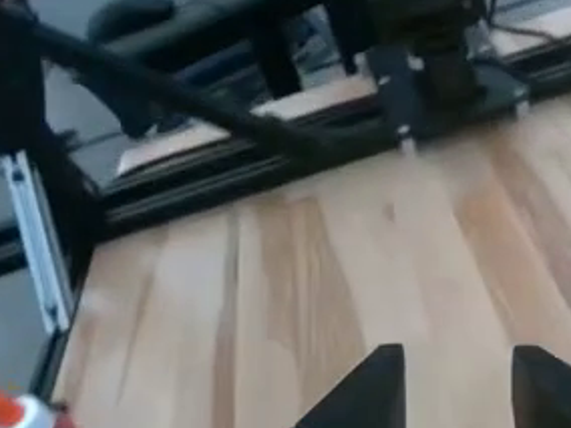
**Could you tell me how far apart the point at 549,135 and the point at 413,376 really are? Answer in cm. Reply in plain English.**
The distance from the point at 549,135 to the point at 413,376 is 26.4 cm.

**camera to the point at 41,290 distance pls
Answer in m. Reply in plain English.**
The distance from the camera to the point at 41,290 is 0.568 m.

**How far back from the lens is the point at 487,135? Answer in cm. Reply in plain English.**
From the viewpoint of this photo, the point at 487,135 is 56.3 cm away.

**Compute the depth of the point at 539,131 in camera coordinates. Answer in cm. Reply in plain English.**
The point at 539,131 sits 54.0 cm from the camera.

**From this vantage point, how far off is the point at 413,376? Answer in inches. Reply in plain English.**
In camera coordinates, the point at 413,376 has a depth of 15.2 in.

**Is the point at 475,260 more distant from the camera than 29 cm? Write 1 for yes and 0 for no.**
1

